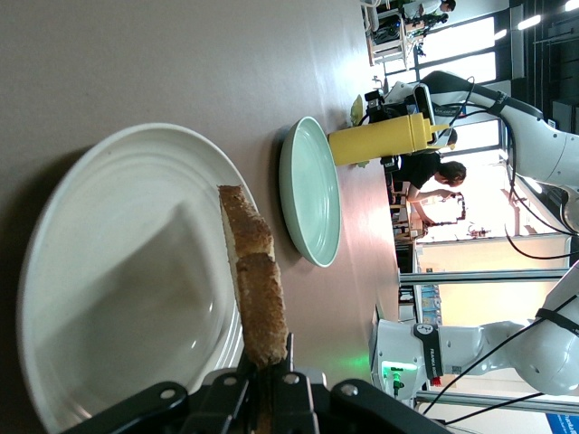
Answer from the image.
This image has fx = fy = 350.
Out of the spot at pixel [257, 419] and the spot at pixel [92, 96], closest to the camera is the spot at pixel [257, 419].
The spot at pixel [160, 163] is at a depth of 22.1 cm.
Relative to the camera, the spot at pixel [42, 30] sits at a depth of 16.9 cm.
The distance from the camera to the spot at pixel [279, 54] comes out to 45.5 cm.
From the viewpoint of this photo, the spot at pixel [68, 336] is 15.3 cm away.
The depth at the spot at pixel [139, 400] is 10.6 cm.
